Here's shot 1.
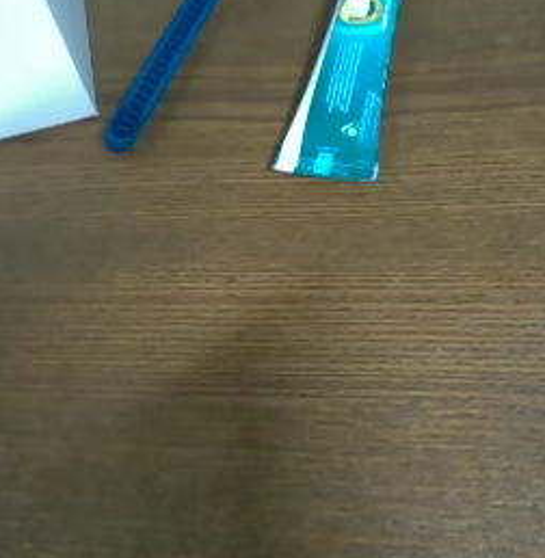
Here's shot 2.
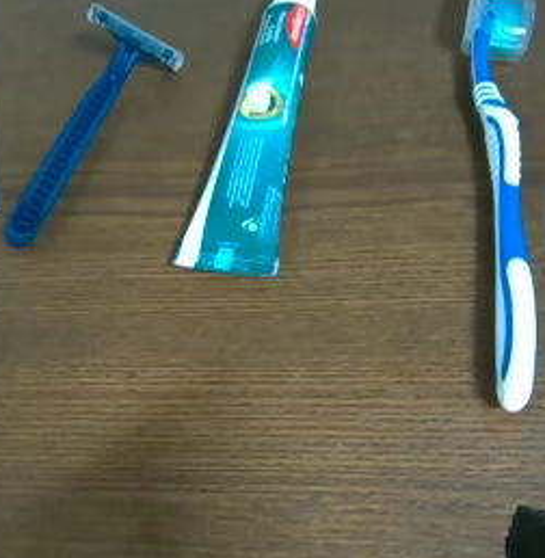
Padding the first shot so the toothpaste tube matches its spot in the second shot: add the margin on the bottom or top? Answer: Top
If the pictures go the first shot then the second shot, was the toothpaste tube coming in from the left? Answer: No
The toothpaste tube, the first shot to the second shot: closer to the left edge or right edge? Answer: Left edge
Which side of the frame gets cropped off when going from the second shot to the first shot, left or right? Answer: Right
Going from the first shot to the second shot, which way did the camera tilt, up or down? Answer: Up
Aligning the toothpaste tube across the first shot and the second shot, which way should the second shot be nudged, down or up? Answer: Up
